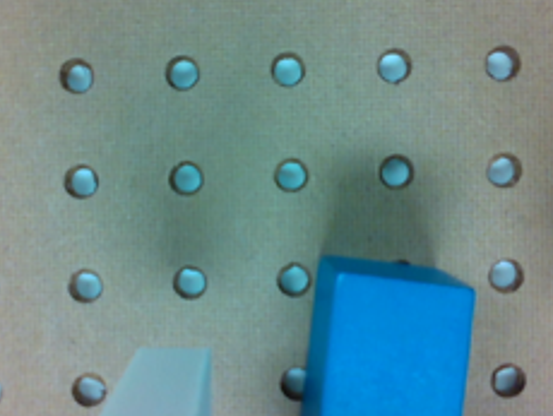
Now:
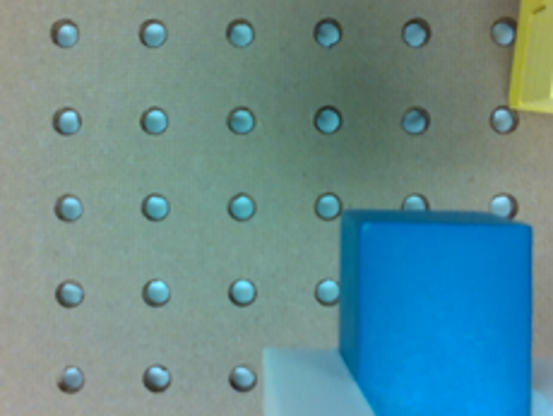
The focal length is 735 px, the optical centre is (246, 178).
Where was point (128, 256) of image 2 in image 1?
[159, 341]
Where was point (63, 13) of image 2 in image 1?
[74, 51]
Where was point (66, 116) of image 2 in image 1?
[79, 175]
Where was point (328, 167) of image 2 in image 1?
[398, 228]
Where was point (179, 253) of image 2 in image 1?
[219, 337]
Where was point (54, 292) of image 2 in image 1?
[70, 387]
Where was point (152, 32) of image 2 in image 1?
[181, 71]
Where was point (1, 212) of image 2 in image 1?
[4, 293]
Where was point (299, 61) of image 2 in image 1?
[360, 101]
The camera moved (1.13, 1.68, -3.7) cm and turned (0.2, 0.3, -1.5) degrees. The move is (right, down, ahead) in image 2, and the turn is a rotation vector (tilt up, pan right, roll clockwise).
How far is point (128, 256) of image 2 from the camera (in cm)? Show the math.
Match in image 1: (159, 341)
Lens distortion: small
Without the rotation = (159, 341) rotated by (-0.2, -0.3, 1.5) degrees = (151, 341)
Parallax in y = 341 - 256 = 85 px
Pixels from centre = 341 - 178 = 163 px
Depth = (focal length * move down - pixels from centre * move ahead) / parallax = (735 * 1.68 - 163 * (-3.7)) / 85 = (1234.8 - (-603.1)) / 85 = 1837.9 / 85 = 21.6 cm
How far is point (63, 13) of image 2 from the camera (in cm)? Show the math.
Match in image 1: (74, 51)
Lens distortion: small
Without the rotation = (74, 51) rotated by (-0.2, -0.3, 1.5) degrees = (73, 49)
Parallax in y = 49 - 13 = 36 px
Pixels from centre = 49 - 178 = -129 px
Depth = (focal length * move down - pixels from centre * move ahead) / parallax = (735 * 1.68 - (-129) * (-3.7)) / 36 = (1234.8 - 477.3) / 36 = 757.5 / 36 = 21.0 cm
